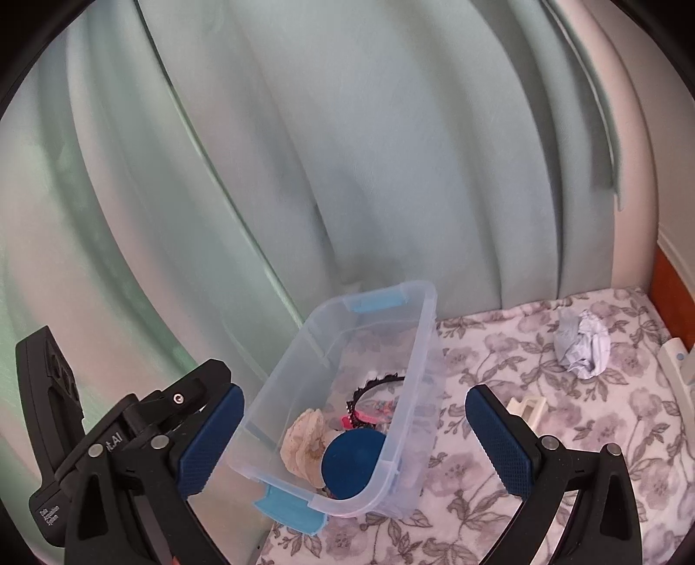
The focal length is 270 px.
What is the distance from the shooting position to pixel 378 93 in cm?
25.7

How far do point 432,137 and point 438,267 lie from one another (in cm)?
20.5

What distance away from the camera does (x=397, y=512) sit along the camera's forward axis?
222mm

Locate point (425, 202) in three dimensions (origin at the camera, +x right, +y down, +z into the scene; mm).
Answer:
(105, -143, 343)

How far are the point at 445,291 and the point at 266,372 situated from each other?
354 mm

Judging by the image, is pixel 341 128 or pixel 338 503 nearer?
pixel 338 503

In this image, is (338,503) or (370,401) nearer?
(338,503)

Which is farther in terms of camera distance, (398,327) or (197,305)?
(398,327)

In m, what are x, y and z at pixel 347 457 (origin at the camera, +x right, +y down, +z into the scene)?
(-0.003, 0.148, 0.228)

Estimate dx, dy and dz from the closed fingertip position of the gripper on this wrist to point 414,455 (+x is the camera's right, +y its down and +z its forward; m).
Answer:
(0.068, 0.128, 0.123)

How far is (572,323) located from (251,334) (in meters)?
0.506

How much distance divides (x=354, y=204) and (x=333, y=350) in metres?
0.244

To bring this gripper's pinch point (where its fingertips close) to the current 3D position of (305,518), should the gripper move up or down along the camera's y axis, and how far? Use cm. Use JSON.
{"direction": "down", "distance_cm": 16.0}

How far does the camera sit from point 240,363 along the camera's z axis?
0.375 metres

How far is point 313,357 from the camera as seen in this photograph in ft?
1.369

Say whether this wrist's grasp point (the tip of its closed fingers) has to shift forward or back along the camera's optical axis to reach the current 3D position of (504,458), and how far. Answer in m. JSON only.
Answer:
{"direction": "back", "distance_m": 0.062}

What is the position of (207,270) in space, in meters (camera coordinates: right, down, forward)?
(-0.229, -0.055, 0.380)

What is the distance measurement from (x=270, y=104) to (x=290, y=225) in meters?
0.209

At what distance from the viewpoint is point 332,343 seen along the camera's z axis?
45.1cm

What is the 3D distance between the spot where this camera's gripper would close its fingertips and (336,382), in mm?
368

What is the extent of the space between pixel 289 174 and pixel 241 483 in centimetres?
53.8

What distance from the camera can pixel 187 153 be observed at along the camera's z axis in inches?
12.57

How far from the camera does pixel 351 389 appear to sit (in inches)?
18.56

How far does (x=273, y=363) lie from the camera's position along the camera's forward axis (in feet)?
1.572

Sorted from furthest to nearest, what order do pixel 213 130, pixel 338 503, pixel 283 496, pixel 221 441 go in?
pixel 213 130 → pixel 283 496 → pixel 338 503 → pixel 221 441

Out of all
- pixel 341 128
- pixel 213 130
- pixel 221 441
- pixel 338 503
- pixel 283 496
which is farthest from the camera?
pixel 213 130

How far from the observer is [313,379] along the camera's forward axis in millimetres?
417
